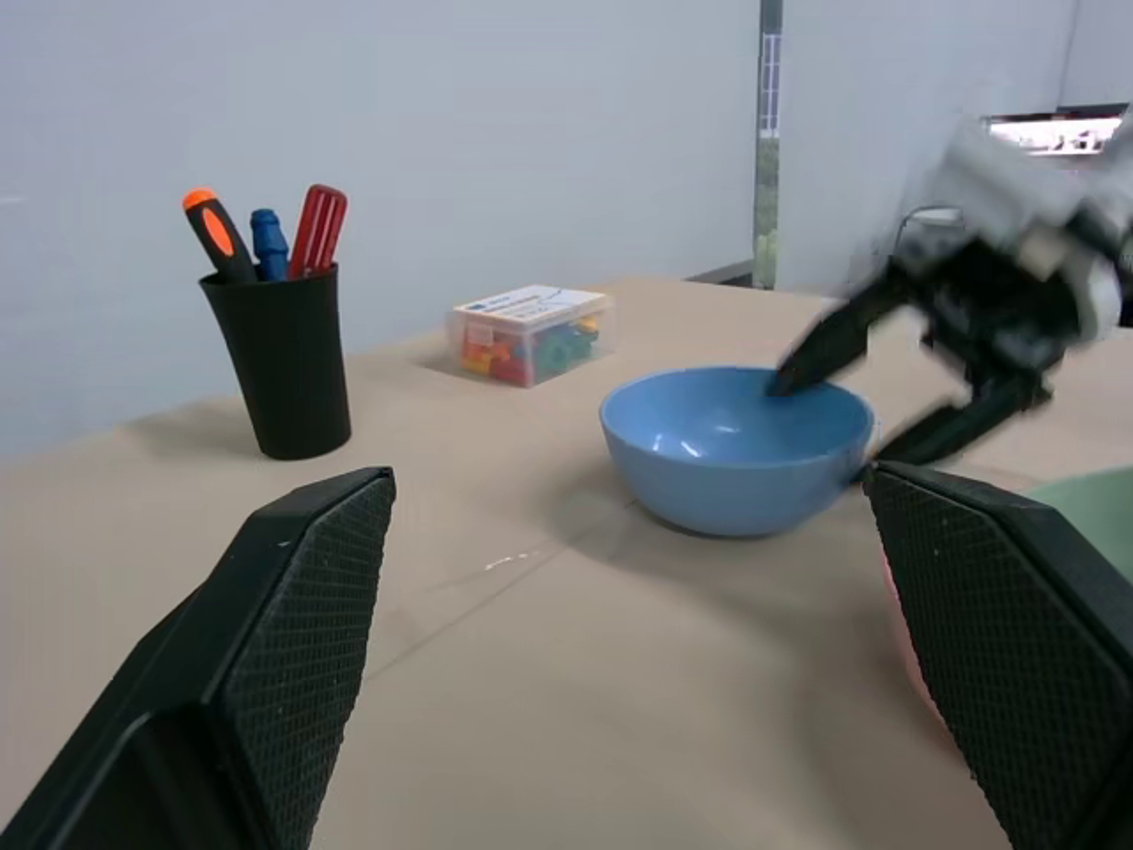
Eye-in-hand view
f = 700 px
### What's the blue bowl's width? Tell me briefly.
For the blue bowl, the width is 12.0 centimeters.

